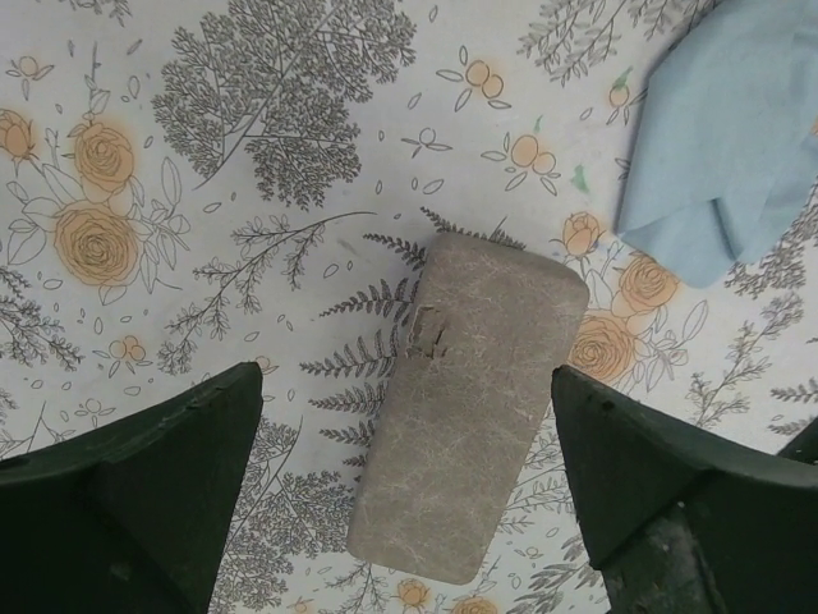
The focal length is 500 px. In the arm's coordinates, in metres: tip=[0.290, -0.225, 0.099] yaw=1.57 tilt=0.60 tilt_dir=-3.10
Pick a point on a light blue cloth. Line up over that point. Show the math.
Light blue cloth: at (725, 156)
Going straight down, the gripper lands at: (409, 324)
Gap right in the image ~ 0.129 m
Gap up in the image ~ 0.068 m
Image right, in the arm's axes = (cos(yaw), sin(yaw)) = (cos(1.57), sin(1.57)) = (0.001, 1.000)
Image up, in the arm's axes = (-sin(yaw), cos(yaw)) = (-1.000, 0.001)
Move = gap right * image right + gap up * image up = 0.129 * (0.001, 1.000) + 0.068 * (-1.000, 0.001) = (-0.068, 0.129) m
New position = tip + move = (0.290, -0.225) + (-0.068, 0.129) = (0.222, -0.096) m
Distance to move = sqrt((-0.068)**2 + 0.129**2) = 0.146 m
Lined up to begin with (within 0.02 m)? 0.146 >= 0.02, so no
